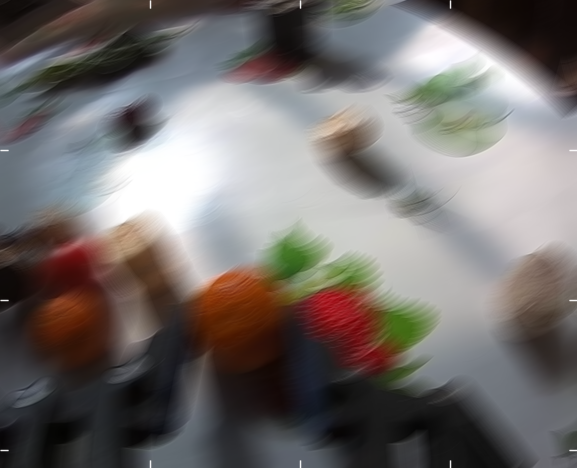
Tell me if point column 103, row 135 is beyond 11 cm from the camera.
Yes.
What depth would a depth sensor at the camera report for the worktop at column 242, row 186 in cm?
About 18.1 cm.
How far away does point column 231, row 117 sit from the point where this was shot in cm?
About 22.5 cm.
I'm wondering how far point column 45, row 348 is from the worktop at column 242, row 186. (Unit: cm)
About 13.2 cm.
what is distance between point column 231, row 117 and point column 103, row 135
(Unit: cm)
About 11.0 cm.
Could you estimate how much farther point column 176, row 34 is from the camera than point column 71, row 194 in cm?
About 18.5 cm.
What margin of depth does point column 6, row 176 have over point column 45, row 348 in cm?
About 10.3 cm.
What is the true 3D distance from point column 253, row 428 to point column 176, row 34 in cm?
About 46.0 cm.
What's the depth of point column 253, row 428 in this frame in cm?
About 10.7 cm.
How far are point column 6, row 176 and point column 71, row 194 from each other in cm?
About 10.7 cm.
